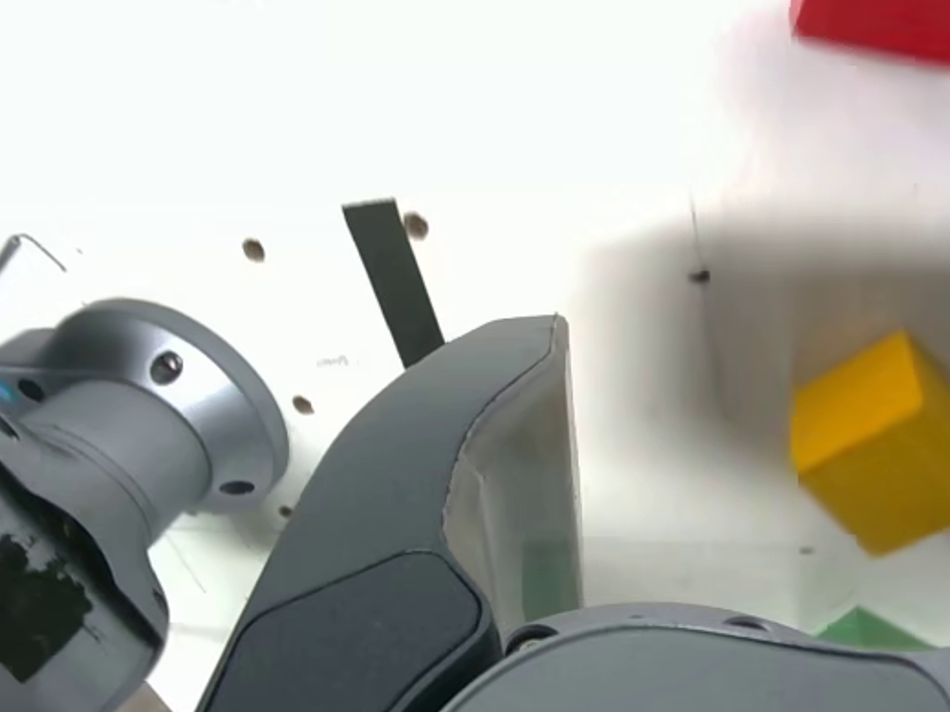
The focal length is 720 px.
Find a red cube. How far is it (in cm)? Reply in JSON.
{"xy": [932, 4], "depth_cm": 13.0}
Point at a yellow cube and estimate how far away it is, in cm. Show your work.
Pixel: (890, 453)
Opposite edges: (838, 368), (935, 532)
Size in pixels = √((935 - 838)² + (532 - 368)²) = 191 px
Actual size ≈ 5.3 cm
Distance = focal length · actual size / size in pixels = 720 · 5.3 / 191 = 20.0 cm
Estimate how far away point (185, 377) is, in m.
0.271
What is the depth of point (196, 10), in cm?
20.5
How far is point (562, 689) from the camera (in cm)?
5.8
